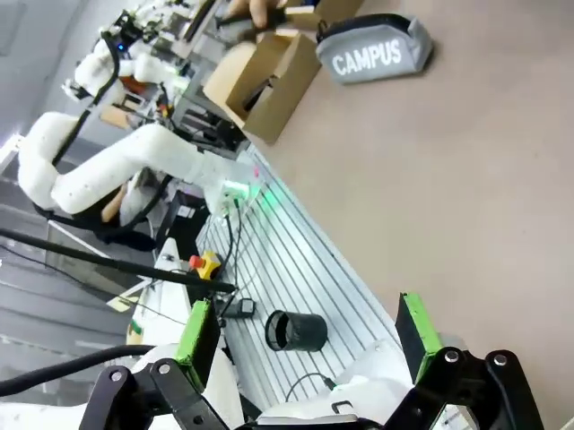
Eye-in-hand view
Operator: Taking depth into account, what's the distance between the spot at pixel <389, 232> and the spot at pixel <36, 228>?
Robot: roughly 158.3 inches
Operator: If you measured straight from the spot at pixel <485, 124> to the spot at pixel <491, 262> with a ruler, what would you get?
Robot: roughly 6.7 inches
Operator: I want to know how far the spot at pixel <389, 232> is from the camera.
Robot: roughly 16.6 inches
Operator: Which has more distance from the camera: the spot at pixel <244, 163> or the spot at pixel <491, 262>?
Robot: the spot at pixel <244, 163>
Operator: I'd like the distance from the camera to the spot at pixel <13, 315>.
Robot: roughly 93.2 inches
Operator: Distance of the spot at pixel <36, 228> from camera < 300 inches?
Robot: yes
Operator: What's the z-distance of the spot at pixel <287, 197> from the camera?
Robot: roughly 33.9 inches
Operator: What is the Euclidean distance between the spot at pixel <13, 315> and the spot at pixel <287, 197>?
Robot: roughly 130.0 inches
